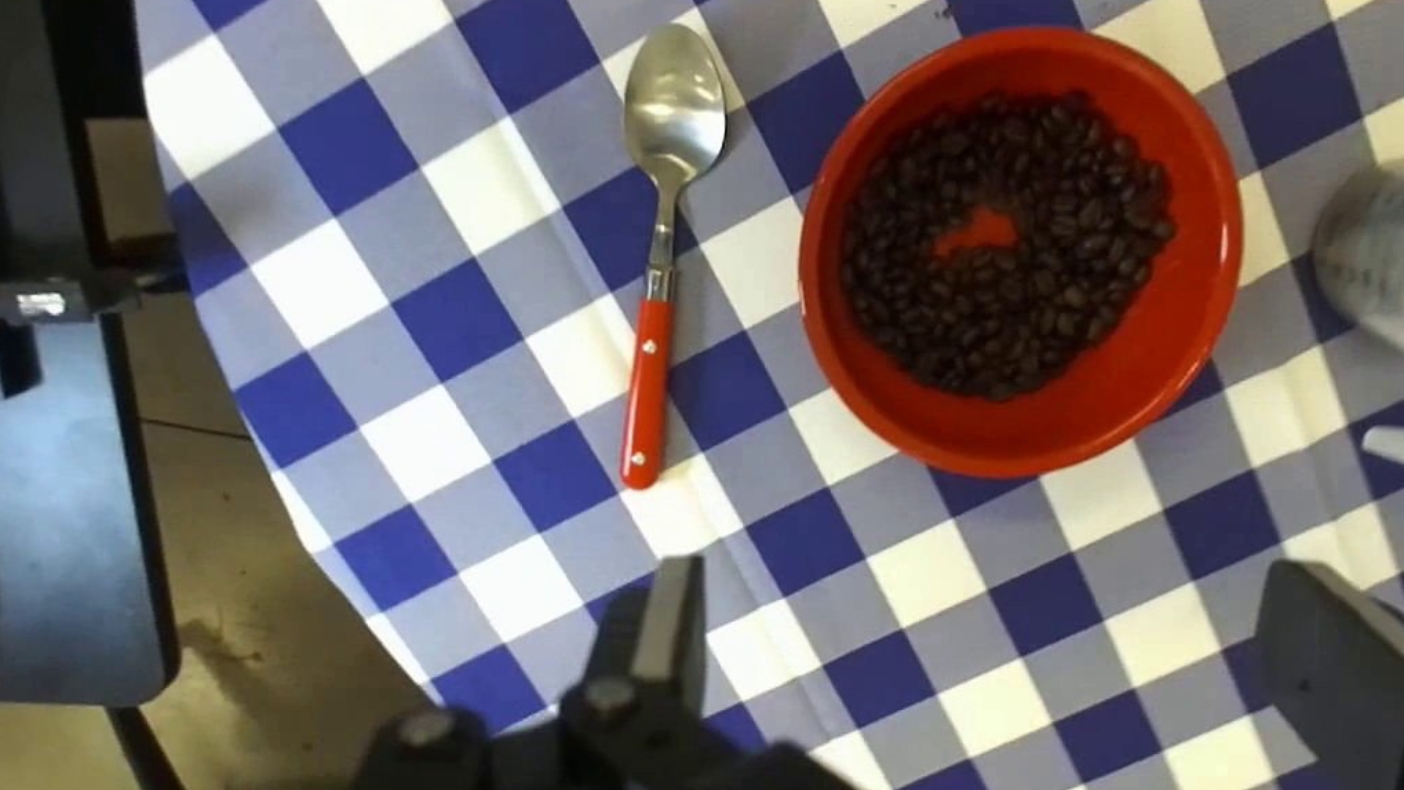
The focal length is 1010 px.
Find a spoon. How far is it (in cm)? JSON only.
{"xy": [656, 355], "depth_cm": 43.6}
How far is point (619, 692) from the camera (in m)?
0.113
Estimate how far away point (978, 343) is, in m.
0.423
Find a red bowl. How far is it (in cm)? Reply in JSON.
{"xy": [1206, 246], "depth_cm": 38.1}
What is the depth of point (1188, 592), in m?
0.479
